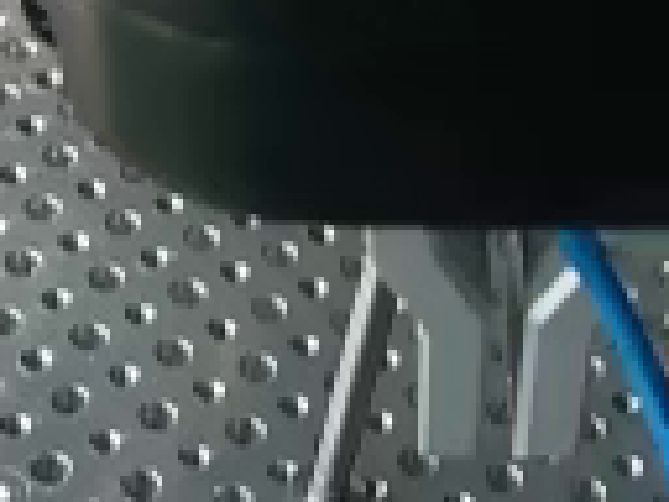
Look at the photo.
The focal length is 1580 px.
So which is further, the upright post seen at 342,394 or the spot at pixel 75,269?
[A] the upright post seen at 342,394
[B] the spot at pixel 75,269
[B]

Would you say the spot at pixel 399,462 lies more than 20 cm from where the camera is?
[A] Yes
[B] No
[A]

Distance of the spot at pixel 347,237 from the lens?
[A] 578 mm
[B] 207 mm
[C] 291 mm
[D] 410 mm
[D]

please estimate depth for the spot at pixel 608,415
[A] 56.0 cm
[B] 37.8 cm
[B]

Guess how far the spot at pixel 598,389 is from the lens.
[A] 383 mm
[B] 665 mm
[A]

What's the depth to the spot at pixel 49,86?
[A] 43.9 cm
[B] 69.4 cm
[A]

